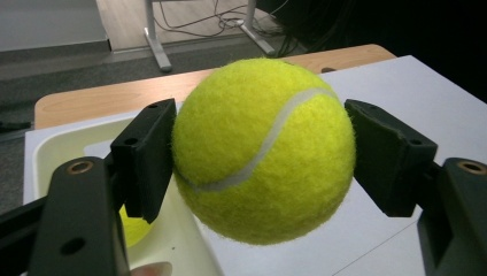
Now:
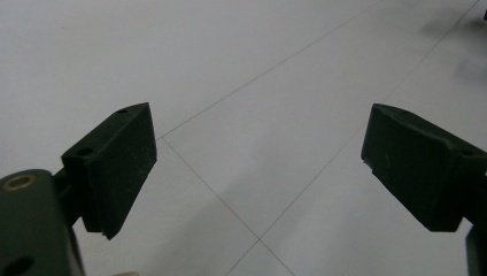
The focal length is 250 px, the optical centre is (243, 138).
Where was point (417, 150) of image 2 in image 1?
on the gripper
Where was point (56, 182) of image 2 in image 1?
on the gripper
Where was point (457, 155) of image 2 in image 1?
on the gripper
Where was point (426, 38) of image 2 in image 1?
out of view
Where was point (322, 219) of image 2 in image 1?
out of view
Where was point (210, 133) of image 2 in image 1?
out of view
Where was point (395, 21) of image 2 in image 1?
out of view
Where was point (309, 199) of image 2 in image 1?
out of view
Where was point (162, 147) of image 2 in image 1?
out of view
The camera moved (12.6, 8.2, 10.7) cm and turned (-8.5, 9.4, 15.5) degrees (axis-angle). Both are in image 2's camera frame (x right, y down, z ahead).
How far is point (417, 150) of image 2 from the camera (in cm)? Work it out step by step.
Match in image 1: it moves with the camera, so can't triangulate
Depth ≈ 7.3 cm
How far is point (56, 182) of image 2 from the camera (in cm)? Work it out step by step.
Match in image 1: it moves with the camera, so can't triangulate
Depth ≈ 6.5 cm
